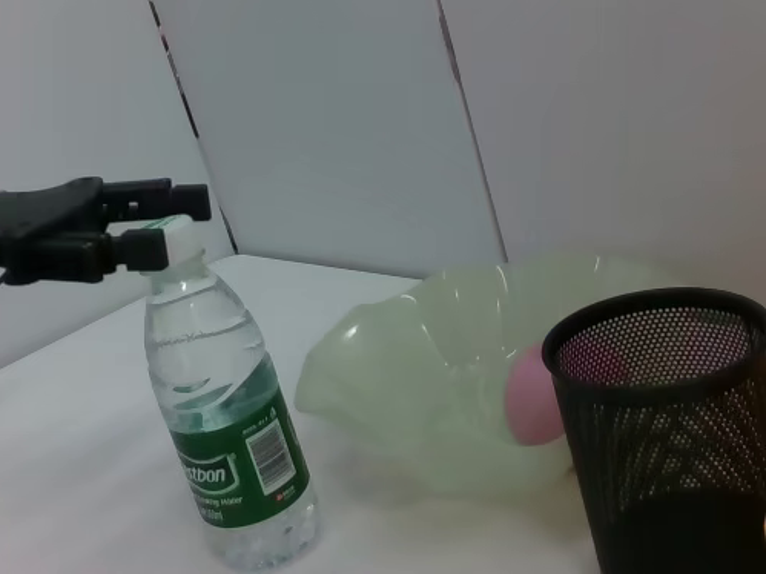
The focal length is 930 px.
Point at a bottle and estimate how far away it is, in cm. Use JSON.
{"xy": [231, 427], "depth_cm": 45.1}
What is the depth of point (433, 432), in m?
0.522
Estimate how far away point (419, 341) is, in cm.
60.0
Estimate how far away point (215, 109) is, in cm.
94.8
